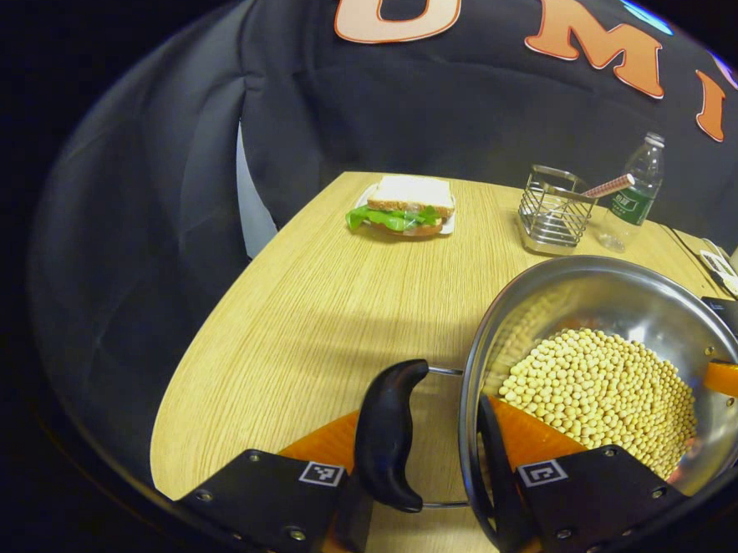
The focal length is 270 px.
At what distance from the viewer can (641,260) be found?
23.5cm

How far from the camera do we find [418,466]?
4.97 inches

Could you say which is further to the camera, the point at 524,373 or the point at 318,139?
the point at 318,139

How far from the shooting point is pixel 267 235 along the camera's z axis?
73.5cm

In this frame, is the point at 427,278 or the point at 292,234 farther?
the point at 292,234

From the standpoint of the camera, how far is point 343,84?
429 millimetres

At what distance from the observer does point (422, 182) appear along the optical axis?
346mm

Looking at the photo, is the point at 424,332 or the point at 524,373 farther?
the point at 424,332

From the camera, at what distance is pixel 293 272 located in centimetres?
28.3

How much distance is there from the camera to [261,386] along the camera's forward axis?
18.0 cm

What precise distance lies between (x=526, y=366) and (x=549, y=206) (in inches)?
8.98

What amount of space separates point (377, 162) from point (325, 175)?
140 millimetres

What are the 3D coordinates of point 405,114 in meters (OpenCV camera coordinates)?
(0.055, -0.380, 0.451)

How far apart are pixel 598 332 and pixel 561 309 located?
0.191 ft

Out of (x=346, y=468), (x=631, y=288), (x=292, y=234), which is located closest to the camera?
(x=346, y=468)

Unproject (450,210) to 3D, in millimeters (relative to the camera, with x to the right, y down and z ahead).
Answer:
(93, -88, 291)

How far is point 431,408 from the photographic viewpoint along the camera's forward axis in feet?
0.523

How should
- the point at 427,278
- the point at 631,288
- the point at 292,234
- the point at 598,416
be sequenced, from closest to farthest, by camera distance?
the point at 598,416 < the point at 631,288 < the point at 427,278 < the point at 292,234

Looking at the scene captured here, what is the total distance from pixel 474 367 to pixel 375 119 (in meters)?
0.569

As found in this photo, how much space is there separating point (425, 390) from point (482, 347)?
8.0 centimetres

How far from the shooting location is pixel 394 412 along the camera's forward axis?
0.322 ft

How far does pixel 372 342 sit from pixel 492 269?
0.522ft

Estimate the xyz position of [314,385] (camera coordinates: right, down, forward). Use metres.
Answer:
(-0.044, 0.091, 0.180)
